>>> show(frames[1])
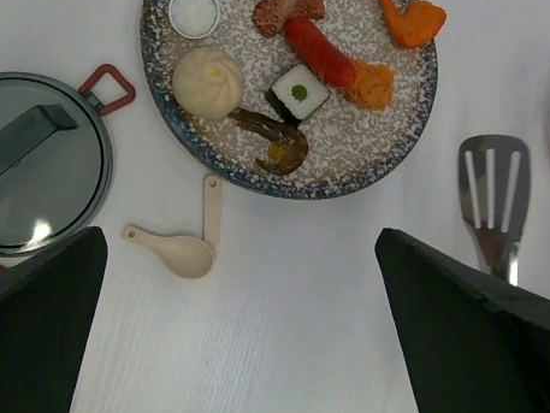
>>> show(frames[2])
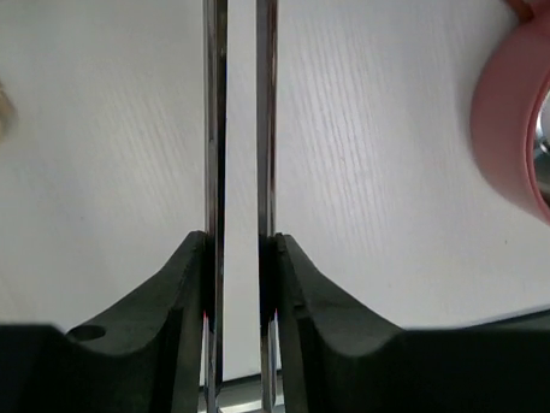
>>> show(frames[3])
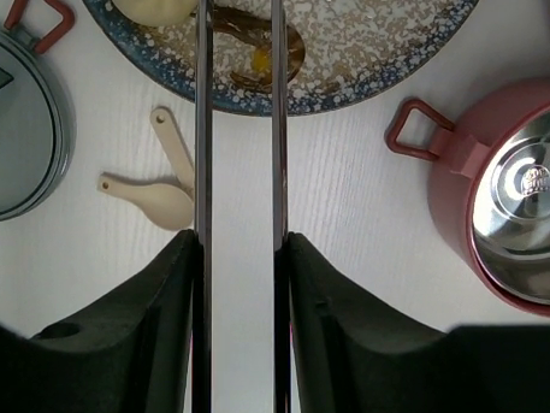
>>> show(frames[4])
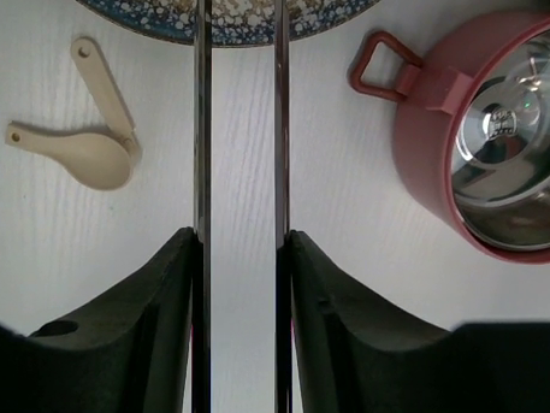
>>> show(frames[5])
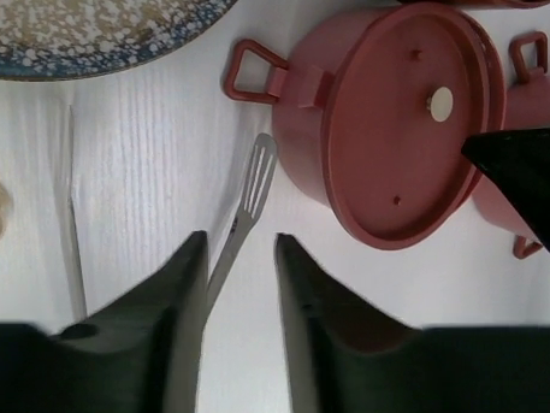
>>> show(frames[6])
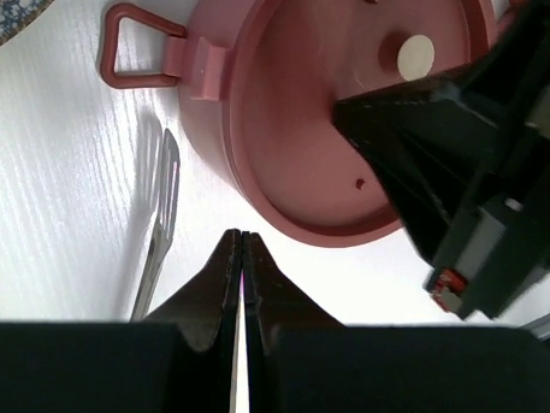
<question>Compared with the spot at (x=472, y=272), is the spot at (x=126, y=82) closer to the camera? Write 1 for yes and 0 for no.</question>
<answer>0</answer>
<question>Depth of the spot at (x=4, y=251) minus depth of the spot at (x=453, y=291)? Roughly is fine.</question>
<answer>roughly 7 cm</answer>
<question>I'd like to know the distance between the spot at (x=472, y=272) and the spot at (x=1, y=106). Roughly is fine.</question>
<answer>roughly 20 cm</answer>
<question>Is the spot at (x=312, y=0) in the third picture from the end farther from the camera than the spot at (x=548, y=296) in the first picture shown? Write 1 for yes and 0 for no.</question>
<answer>0</answer>
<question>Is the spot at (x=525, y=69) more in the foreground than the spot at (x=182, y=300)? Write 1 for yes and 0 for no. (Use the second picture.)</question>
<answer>0</answer>
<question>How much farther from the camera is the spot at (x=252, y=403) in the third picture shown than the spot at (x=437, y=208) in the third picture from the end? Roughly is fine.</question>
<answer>11 cm</answer>
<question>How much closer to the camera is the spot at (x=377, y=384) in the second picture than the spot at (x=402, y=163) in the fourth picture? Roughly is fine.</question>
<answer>26 cm</answer>
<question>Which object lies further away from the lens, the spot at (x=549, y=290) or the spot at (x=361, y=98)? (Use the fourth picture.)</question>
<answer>the spot at (x=549, y=290)</answer>
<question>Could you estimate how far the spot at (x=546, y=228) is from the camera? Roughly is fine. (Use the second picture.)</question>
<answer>roughly 34 cm</answer>
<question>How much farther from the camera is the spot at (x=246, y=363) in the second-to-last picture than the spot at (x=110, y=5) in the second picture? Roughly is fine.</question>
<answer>10 cm</answer>
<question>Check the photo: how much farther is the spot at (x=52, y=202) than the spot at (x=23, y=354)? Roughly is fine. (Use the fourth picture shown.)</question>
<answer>roughly 24 cm</answer>
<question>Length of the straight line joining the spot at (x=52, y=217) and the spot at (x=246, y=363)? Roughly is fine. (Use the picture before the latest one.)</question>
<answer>roughly 19 cm</answer>
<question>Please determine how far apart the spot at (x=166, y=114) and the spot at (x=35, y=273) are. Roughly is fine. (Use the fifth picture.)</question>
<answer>roughly 12 cm</answer>
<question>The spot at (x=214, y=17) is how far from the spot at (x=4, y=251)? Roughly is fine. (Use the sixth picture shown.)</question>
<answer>roughly 15 cm</answer>
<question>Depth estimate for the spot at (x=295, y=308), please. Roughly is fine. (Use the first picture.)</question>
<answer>roughly 41 cm</answer>
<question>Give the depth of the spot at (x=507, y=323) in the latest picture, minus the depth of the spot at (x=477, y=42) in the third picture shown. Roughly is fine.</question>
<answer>18 cm</answer>
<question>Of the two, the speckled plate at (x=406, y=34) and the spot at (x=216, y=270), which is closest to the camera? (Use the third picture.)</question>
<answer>the speckled plate at (x=406, y=34)</answer>
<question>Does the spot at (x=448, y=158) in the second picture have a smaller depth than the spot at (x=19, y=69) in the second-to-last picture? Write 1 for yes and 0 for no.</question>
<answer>0</answer>
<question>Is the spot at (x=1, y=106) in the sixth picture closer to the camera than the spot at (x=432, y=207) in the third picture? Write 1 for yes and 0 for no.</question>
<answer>1</answer>
